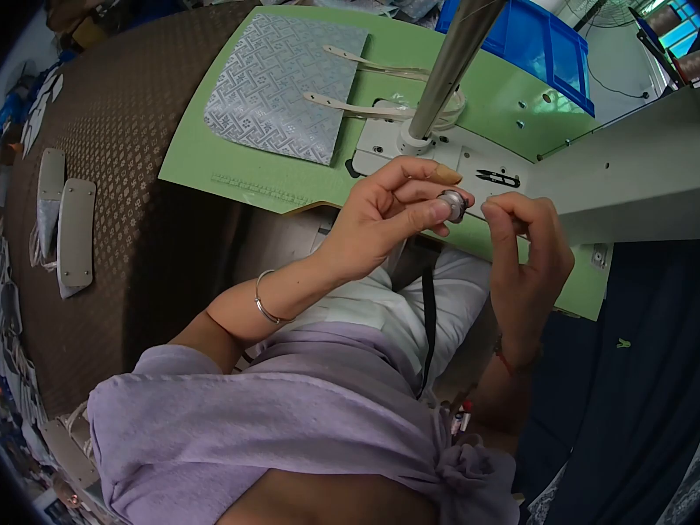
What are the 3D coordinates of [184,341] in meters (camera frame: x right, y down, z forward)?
(-0.199, 0.093, 0.268)

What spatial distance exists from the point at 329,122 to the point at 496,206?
1.263 ft

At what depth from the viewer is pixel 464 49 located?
7.44 inches

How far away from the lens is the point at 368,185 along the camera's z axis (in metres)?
0.204

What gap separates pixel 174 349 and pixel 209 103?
422 millimetres

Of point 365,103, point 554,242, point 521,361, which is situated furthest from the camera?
point 365,103

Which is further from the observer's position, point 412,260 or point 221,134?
point 412,260

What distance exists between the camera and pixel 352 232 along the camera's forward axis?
0.689 feet

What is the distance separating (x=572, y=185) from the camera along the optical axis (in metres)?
0.326

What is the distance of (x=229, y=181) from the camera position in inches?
20.37

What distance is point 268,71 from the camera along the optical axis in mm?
400

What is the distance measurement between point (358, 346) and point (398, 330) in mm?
84

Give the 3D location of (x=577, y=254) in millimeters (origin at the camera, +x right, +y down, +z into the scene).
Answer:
(557, -20, 486)

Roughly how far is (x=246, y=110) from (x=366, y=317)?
41.9 cm

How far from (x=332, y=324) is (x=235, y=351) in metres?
0.151

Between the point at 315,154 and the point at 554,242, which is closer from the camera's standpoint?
the point at 554,242

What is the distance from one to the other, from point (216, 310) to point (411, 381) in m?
0.309

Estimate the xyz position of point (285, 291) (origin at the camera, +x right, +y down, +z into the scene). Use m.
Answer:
(-0.064, 0.028, 0.262)

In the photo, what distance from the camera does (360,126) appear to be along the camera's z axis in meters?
0.492

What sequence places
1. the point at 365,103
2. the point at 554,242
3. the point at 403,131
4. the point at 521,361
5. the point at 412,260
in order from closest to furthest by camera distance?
1. the point at 554,242
2. the point at 521,361
3. the point at 403,131
4. the point at 365,103
5. the point at 412,260

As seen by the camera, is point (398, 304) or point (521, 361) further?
point (398, 304)

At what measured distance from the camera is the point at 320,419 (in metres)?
0.183

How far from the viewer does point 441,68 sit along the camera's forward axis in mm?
234
